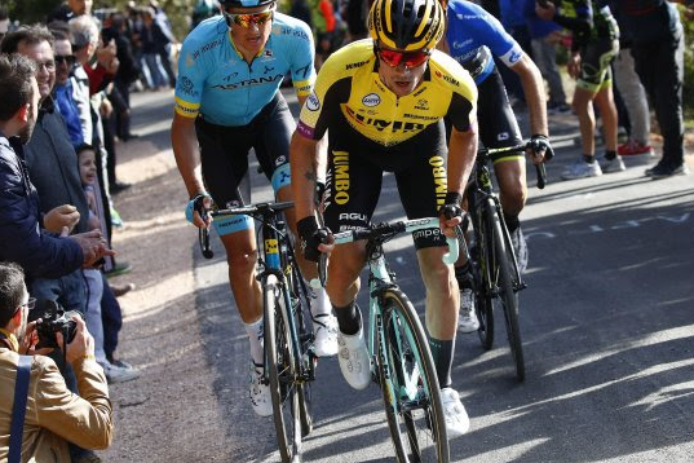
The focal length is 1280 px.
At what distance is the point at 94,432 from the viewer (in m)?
5.21

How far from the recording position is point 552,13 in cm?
1373

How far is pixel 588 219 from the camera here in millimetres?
11599

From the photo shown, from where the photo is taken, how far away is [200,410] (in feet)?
25.9

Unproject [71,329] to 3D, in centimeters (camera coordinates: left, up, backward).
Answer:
(113, -40, -531)

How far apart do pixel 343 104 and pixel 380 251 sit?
0.75m

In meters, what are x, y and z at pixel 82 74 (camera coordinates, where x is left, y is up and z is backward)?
(2.06, 1.22, -10.04)

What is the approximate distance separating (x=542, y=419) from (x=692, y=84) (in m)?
15.6

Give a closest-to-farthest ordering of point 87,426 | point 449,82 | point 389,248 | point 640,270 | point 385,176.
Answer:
point 87,426 → point 449,82 → point 640,270 → point 389,248 → point 385,176

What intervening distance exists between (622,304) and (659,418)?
2.38 metres

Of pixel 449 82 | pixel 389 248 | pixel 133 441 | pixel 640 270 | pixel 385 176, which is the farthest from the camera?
pixel 385 176

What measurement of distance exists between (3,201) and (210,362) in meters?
3.22

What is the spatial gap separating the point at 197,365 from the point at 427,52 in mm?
3890

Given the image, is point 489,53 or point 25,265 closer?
point 25,265

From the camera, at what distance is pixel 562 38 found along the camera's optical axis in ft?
46.5

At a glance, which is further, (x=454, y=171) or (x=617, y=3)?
(x=617, y=3)

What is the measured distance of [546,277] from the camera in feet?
32.2

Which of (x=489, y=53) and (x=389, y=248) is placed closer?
(x=489, y=53)

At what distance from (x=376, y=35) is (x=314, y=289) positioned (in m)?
2.02

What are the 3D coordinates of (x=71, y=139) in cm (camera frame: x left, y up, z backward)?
(204, 68, -955)

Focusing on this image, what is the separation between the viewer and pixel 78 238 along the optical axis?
20.8ft

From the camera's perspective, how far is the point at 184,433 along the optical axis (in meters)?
7.54

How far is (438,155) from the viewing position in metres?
6.51
